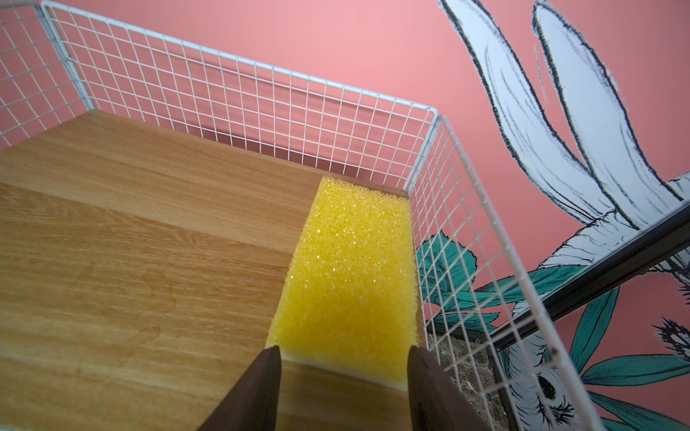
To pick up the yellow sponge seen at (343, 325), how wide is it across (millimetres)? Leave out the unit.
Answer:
66
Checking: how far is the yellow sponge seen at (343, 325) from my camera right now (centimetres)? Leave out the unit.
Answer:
10.7
